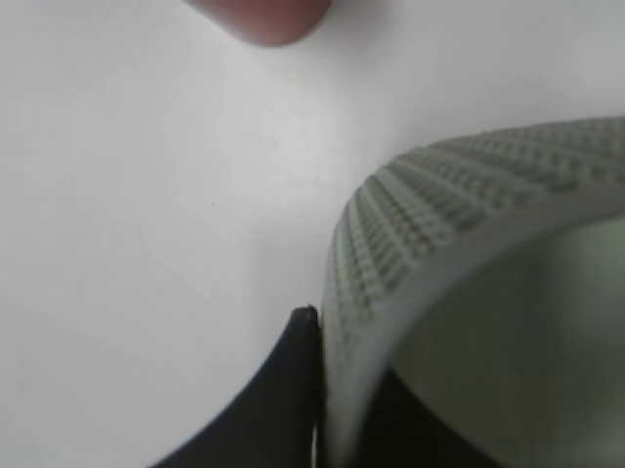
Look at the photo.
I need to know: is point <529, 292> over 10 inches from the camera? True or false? false
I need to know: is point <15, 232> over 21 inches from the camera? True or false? false
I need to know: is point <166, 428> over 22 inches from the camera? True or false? false
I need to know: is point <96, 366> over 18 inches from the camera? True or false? false
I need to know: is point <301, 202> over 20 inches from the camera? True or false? false
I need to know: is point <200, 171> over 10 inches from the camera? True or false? false
